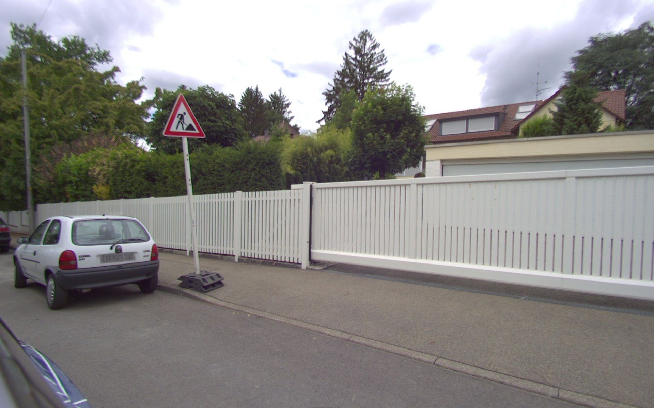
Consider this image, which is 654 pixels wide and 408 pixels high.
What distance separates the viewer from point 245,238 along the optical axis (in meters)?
7.99

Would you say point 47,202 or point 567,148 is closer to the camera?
point 567,148

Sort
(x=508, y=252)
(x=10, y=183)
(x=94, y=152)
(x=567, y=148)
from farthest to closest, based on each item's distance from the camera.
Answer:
(x=10, y=183) → (x=94, y=152) → (x=567, y=148) → (x=508, y=252)

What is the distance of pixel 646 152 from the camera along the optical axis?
8.56 m

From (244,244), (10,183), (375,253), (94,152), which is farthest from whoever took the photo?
(10,183)

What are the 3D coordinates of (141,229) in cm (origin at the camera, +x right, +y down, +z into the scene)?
(-326, 47, 615)

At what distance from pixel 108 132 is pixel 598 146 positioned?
2406 centimetres

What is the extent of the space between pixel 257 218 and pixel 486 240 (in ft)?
15.7

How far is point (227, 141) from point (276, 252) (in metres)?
10.1

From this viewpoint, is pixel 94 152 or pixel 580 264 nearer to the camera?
pixel 580 264

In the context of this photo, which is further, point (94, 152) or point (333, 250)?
point (94, 152)

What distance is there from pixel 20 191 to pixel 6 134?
3259 mm

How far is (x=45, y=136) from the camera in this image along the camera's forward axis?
20428 millimetres

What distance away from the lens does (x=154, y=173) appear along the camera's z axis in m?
11.6

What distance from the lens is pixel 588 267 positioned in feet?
14.1

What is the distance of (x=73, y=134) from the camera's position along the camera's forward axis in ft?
64.7

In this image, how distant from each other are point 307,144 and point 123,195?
80.6ft

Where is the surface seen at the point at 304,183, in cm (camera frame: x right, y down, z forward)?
(-36, -38, 691)

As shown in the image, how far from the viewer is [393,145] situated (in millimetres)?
15572

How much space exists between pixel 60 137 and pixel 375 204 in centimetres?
2190

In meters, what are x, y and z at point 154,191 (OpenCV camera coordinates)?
(-5.73, -0.38, 11.61)

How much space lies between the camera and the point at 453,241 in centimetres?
530

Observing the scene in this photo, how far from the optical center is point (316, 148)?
36471 mm
